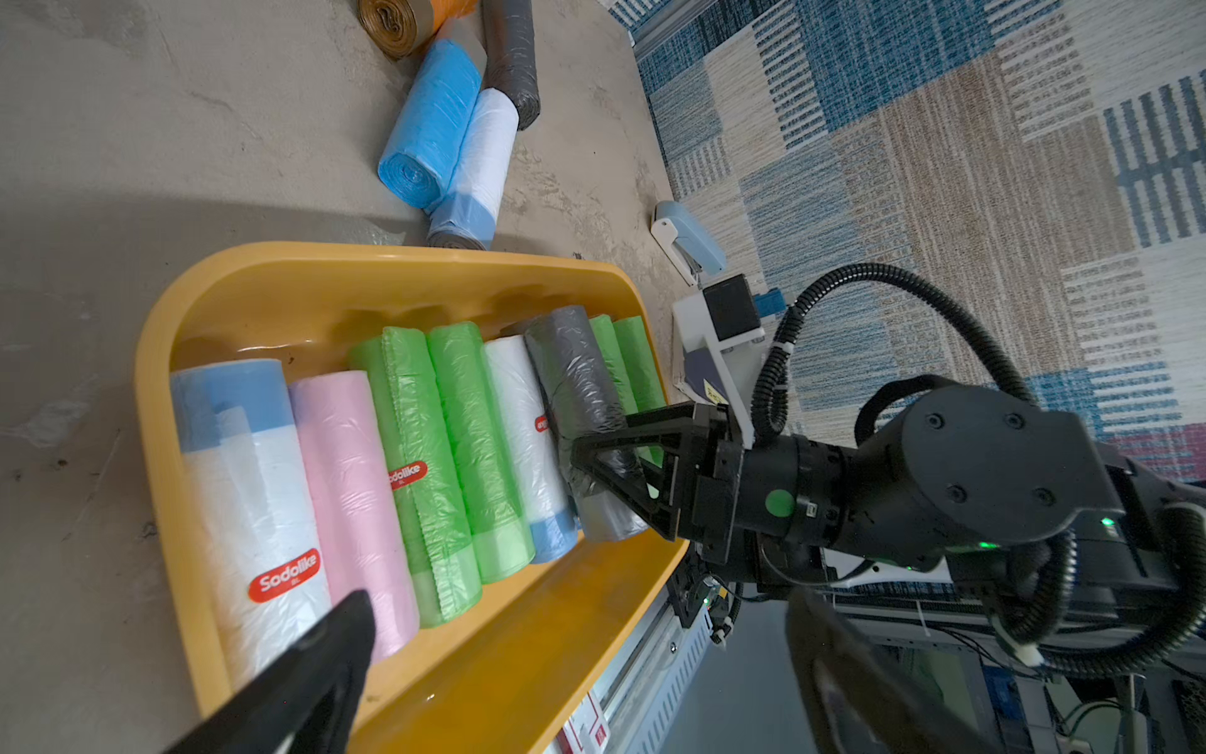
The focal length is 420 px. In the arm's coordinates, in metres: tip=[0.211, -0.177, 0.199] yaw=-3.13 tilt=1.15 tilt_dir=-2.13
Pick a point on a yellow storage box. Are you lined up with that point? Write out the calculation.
Yellow storage box: at (392, 274)
Where the gripper would land if lowered vertically: (323, 584)
Offset right in the picture ≈ -0.006 m (measured in the arm's xy plane; from this camera angle, the point appears right of the landing spot)
Offset up in the picture ≈ 0.134 m
Picture right, in the arm's axes = (cos(yaw), sin(yaw)) = (cos(-3.13), sin(-3.13)) = (-1.000, -0.012)
Picture up, in the arm's axes = (-sin(yaw), cos(yaw)) = (0.012, -1.000)
Move = offset right * picture right + offset up * picture up = -0.006 * (-1.000, -0.012) + 0.134 * (0.012, -1.000) = (0.008, -0.134) m
New position = tip + move = (0.211, -0.177) + (0.008, -0.134) = (0.219, -0.311) m
Distance to move = sqrt(0.008^2 + (-0.134)^2) = 0.134 m
Lined up (within 0.02 m)? 0.134 >= 0.02, so no
